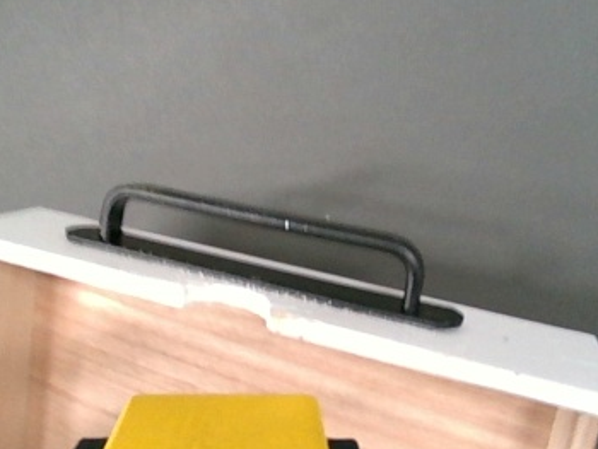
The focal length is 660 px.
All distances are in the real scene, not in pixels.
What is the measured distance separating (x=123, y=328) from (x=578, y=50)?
0.30 metres

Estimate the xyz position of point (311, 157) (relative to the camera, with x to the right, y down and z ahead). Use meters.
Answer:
(0.008, -0.043, 0.435)

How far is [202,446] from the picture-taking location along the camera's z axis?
141mm

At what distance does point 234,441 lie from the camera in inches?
5.66

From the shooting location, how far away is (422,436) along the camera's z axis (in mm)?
353

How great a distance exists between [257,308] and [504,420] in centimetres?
14.3

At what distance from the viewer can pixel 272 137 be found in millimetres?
439

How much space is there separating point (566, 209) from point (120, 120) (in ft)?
0.97

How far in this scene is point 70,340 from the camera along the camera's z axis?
38.0cm

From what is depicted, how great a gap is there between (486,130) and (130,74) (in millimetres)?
237

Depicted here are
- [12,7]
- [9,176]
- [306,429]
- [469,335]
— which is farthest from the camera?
[9,176]

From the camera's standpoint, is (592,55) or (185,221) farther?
(185,221)

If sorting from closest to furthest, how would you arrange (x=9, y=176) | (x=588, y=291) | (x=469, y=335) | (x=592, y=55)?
(x=469, y=335)
(x=592, y=55)
(x=588, y=291)
(x=9, y=176)

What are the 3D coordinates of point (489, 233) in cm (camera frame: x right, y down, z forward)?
(11.7, 0.6, 41.8)

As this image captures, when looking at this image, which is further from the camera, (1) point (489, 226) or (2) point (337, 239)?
(1) point (489, 226)

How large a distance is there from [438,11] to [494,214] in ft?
0.41

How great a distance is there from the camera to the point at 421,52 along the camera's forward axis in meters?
0.41

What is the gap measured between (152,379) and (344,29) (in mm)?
241

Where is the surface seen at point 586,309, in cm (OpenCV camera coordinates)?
(17.4, 5.2, 41.3)

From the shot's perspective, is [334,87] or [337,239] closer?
[337,239]

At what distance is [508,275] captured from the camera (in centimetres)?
42.1

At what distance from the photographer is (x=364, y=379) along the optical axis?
0.35 metres

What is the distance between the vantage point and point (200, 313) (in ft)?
1.21
